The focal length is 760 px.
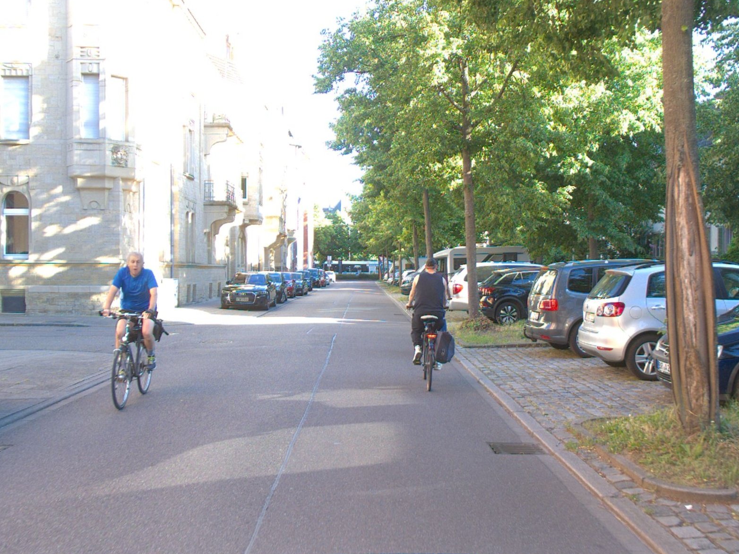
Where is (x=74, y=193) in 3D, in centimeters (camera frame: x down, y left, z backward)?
(-255, 947, -2455)

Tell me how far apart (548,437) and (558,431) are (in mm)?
140

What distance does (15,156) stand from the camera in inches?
965

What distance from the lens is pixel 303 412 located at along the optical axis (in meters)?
8.41

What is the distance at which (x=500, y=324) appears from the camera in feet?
61.9

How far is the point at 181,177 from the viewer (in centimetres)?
3163

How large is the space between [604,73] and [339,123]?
72.9 feet

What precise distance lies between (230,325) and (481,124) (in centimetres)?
894

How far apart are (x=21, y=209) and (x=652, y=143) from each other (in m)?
21.2

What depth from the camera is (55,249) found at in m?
24.6

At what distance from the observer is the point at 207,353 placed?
14287 mm

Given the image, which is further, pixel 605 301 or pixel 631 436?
pixel 605 301

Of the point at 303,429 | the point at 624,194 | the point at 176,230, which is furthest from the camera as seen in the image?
the point at 176,230

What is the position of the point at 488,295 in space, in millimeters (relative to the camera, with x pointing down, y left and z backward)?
(504, -3322, -21269)

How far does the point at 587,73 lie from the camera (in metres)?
8.12

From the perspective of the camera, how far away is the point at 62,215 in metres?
24.6

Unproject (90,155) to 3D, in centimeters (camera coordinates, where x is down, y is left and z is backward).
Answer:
(-367, 880, -2417)

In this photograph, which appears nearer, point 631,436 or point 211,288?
point 631,436

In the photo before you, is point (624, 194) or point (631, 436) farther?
point (624, 194)

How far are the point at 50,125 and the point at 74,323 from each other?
21.6 feet

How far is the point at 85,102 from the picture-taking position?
79.8 ft

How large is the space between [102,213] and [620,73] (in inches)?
783

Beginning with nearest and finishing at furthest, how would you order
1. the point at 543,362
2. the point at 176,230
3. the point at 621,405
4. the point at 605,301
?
the point at 621,405 < the point at 605,301 < the point at 543,362 < the point at 176,230
